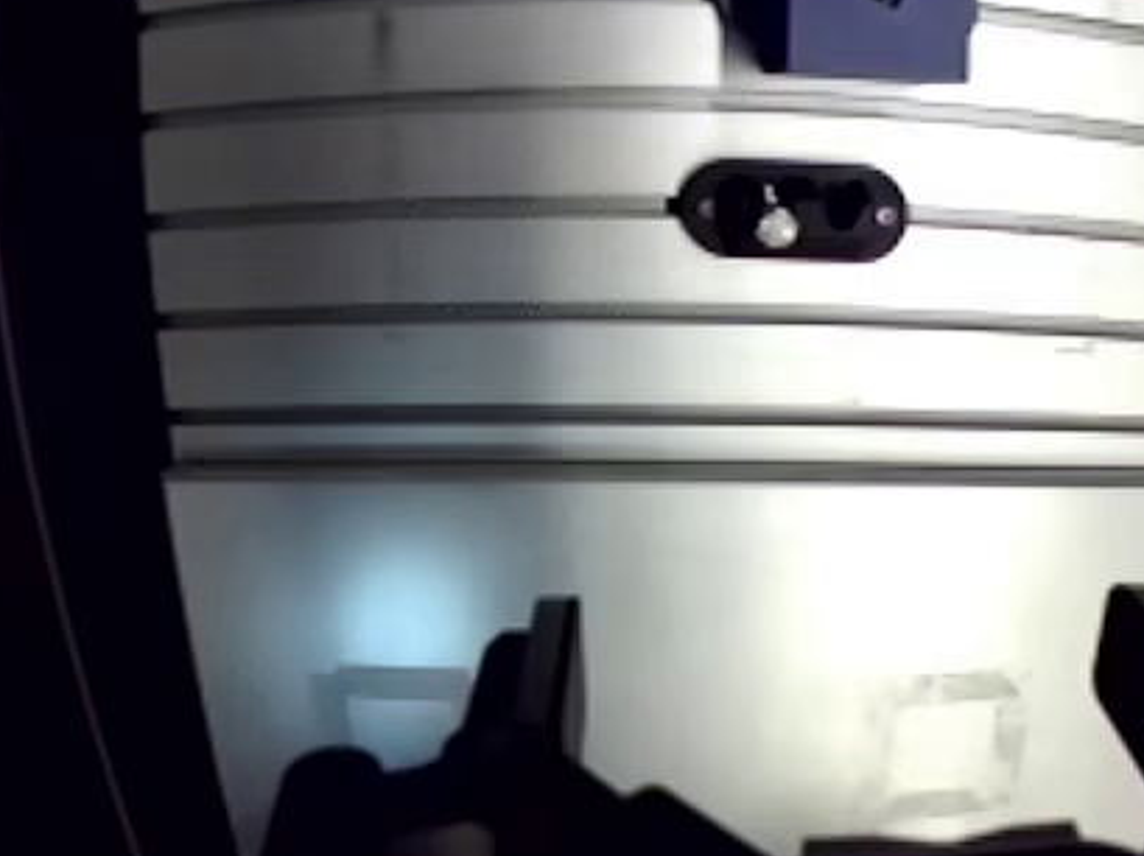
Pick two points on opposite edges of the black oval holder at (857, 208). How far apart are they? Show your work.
Real size ≈ 10.9 cm
Edges: (669, 205), (907, 214)
Size in pixels = √((907 - 669)² + (214 - 205)²) = 238 px
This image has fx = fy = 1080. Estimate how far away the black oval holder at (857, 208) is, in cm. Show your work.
Distance from the camera = focal length · real size / size in pixels = 1080 · 10.9 / 238 = 49.5 cm
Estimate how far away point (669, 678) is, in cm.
55.6
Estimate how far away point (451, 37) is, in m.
0.449
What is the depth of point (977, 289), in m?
0.497
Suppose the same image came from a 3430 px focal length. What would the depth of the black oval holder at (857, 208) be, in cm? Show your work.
Distance from the camera = focal length · real size / size in pixels = 3430 · 10.9 / 238 = 157.1 cm
